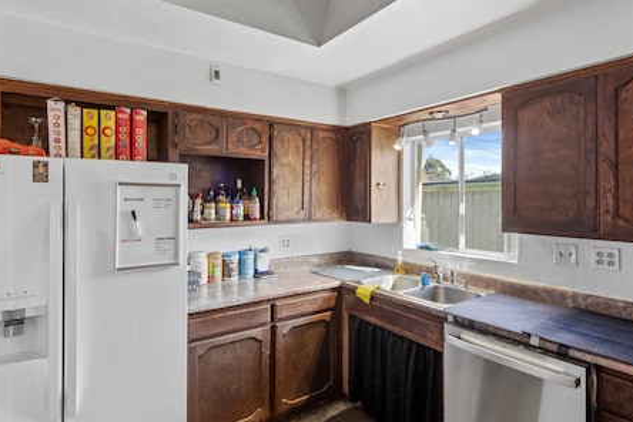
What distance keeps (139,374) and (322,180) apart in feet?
6.09

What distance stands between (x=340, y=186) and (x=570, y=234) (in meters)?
1.71

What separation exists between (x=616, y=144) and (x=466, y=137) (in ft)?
3.54

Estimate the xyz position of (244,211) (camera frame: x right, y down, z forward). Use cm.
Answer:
(-53, 1, 271)

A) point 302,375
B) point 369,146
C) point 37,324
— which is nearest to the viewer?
point 37,324

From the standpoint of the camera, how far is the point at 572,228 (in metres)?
1.75

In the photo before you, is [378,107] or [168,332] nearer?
[168,332]

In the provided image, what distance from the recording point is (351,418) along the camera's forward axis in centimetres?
243

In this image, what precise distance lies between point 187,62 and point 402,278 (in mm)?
2116

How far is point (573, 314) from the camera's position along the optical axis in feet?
5.96

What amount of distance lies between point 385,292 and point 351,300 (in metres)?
0.32

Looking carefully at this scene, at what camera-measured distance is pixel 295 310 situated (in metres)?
2.38

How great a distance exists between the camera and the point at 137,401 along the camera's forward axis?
168cm

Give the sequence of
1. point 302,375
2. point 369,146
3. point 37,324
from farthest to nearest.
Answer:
point 369,146
point 302,375
point 37,324

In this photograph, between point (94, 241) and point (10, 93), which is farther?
point (10, 93)

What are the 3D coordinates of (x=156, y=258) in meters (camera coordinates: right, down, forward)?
(-0.75, 0.22, 1.73)

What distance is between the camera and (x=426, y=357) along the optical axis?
209 centimetres

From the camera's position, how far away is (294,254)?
3.07 m

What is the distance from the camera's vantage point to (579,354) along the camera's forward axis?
1416mm

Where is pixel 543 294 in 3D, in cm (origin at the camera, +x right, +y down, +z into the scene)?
(123, 45, 203)

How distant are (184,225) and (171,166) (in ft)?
0.97

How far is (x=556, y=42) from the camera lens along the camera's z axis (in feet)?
6.02

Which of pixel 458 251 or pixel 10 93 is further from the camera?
pixel 458 251
